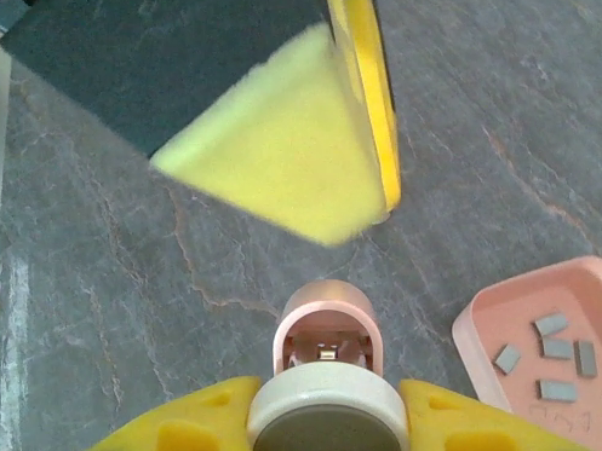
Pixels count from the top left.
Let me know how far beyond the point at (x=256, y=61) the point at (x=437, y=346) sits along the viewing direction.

Approximately 25.5 cm

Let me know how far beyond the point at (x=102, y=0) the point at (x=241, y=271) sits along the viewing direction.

Approximately 25.4 cm

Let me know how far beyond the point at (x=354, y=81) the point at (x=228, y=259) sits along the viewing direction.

Approximately 25.3 cm

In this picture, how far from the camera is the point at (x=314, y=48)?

Approximately 6.8 cm

